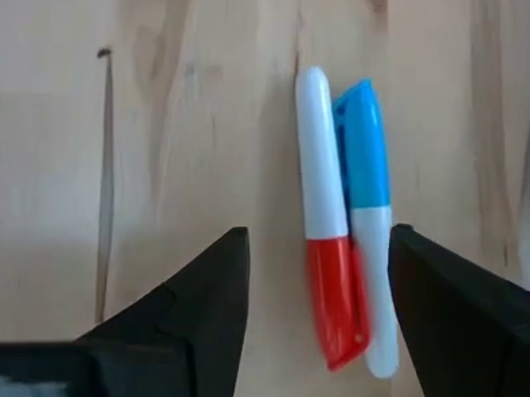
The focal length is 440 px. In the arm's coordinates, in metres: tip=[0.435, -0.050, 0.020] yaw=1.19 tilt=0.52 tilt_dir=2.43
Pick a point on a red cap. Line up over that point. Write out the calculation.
Red cap: at (321, 259)
Going straight down, the gripper lands at: (310, 249)
Offset right in the image ~ 0.002 m
Offset up in the image ~ -0.003 m
Image right, in the arm's axes = (cos(yaw), sin(yaw)) = (cos(1.19), sin(1.19)) = (0.372, 0.928)
Image up, in the arm's axes = (-sin(yaw), cos(yaw)) = (-0.928, 0.372)
Move = offset right * image right + offset up * image up = 0.002 * (0.372, 0.928) + (-0.003) * (-0.928, 0.372) = (0.004, 0.001) m
Target = tip + move = (0.435, -0.050) + (0.004, 0.001) = (0.439, -0.049) m
Distance to move = sqrt(0.004**2 + 0.001**2) = 0.004 m
Lined up before the move (within 0.02 m)? 0.004 < 0.02, so yes
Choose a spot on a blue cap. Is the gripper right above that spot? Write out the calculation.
Blue cap: at (364, 192)
Going straight down, the gripper lands at: (310, 249)
Offset right in the image ~ 0.015 m
Offset up in the image ~ 0.016 m
Image right, in the arm's axes = (cos(yaw), sin(yaw)) = (cos(1.19), sin(1.19)) = (0.372, 0.928)
Image up, in the arm's axes = (-sin(yaw), cos(yaw)) = (-0.928, 0.372)
Move = offset right * image right + offset up * image up = 0.015 * (0.372, 0.928) + 0.016 * (-0.928, 0.372) = (-0.009, 0.020) m
Target = tip + move = (0.435, -0.050) + (-0.009, 0.020) = (0.426, -0.030) m
Distance to move = sqrt((-0.009)**2 + 0.020**2) = 0.022 m
Lined up (within 0.02 m)? 0.022 >= 0.02, so no
